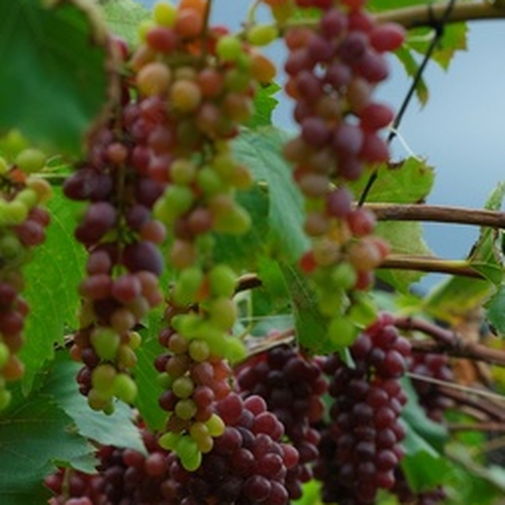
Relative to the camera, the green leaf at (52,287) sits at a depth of 51.9 in.
